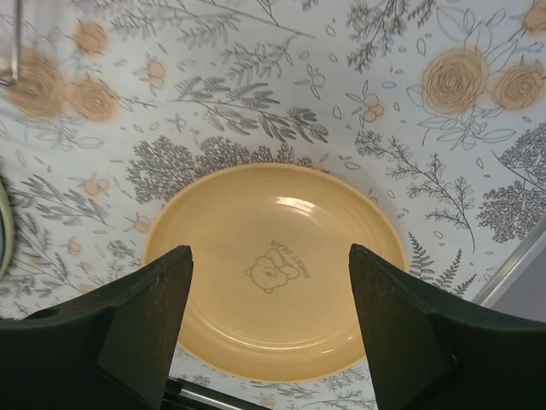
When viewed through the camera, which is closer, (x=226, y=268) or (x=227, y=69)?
(x=227, y=69)

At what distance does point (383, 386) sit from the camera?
0.338 feet

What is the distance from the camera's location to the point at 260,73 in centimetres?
21.6

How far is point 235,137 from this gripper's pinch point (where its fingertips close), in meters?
0.11

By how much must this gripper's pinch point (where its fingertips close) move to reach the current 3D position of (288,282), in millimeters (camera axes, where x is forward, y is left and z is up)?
(127, -14, -41)

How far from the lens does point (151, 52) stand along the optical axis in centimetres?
21.5

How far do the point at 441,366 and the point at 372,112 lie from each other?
18.4 centimetres

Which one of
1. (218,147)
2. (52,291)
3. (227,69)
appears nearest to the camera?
(227,69)

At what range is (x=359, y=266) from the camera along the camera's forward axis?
13.1cm

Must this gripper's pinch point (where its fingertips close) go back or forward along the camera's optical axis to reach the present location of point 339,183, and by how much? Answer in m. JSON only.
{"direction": "forward", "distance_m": 0.065}

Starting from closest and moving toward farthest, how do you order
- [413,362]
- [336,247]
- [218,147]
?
1. [413,362]
2. [218,147]
3. [336,247]

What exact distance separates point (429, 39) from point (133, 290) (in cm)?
21.3

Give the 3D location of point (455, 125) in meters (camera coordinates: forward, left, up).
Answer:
(0.221, -0.121, 0.055)

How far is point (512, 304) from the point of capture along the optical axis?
0.28 meters

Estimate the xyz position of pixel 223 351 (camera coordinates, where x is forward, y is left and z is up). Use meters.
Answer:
(0.297, 0.044, -0.127)

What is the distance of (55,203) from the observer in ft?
0.87

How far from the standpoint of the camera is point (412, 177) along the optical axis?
238 millimetres

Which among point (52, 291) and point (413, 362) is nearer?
point (413, 362)

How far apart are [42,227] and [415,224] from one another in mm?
302

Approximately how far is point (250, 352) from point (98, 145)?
214 millimetres

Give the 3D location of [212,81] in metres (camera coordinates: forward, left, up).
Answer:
(0.220, 0.040, 0.084)

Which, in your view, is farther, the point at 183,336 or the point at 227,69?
the point at 183,336

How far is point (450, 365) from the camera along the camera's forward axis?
6.4 centimetres

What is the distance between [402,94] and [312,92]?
2.27 inches

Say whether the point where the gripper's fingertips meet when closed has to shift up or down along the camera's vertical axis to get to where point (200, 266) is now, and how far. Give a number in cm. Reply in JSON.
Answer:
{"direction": "down", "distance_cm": 2.9}

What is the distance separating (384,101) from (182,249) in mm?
162

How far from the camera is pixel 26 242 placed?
0.932ft
